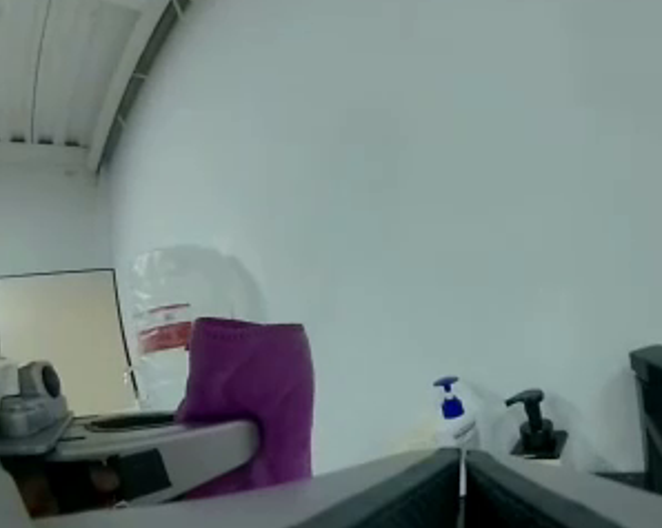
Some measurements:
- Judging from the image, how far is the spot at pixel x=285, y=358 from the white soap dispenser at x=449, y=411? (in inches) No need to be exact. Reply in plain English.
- Straight-line distance, the spot at pixel x=285, y=358 to the white soap dispenser at x=449, y=411: 13 inches.
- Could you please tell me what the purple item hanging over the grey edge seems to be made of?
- It seems to be made of fabric.
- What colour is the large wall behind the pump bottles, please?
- Pale bluish grey
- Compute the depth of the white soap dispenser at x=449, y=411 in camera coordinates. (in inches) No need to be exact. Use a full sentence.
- The photo places the white soap dispenser at x=449, y=411 at a depth of 17 inches.
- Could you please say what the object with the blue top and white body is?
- It is a pump dispenser bottle.
